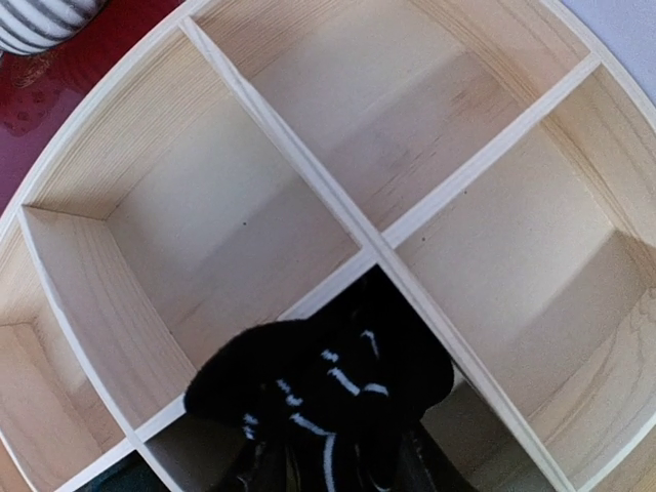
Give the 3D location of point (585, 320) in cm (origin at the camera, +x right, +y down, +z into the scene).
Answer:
(9.5, 2.9, 10.5)

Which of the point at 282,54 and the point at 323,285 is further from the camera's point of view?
the point at 282,54

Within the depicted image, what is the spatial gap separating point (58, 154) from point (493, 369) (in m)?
0.163

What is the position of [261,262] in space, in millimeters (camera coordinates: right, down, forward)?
(-25, 7, 121)

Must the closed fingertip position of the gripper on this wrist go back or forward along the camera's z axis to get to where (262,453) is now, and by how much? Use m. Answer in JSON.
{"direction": "back", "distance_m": 0.023}

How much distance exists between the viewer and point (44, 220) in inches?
3.64

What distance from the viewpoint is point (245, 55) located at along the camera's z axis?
112mm

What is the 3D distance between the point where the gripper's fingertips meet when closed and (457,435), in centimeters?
4.9

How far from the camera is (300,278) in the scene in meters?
0.119

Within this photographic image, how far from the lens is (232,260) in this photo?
0.122 meters

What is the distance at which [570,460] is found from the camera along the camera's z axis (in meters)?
0.071

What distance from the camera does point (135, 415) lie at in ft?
0.259

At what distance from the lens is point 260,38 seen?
0.356 ft

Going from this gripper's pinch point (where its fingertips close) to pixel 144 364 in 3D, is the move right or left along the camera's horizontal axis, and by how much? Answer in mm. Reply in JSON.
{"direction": "left", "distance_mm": 63}

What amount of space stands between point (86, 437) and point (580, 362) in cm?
22.2

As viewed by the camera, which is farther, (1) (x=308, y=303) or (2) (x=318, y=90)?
(2) (x=318, y=90)

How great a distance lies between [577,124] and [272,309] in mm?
124

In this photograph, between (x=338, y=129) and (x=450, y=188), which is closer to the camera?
(x=450, y=188)

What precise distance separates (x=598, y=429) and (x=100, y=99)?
0.178 m

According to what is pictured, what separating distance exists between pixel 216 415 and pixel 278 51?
0.410 feet

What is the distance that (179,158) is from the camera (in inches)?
4.98

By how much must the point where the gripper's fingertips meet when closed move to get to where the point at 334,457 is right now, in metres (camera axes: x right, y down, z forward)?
(-0.001, -0.005, -0.021)

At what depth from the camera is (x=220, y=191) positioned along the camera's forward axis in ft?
0.407

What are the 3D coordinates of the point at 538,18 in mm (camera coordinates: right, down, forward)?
(60, -65, 74)

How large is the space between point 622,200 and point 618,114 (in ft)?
0.121
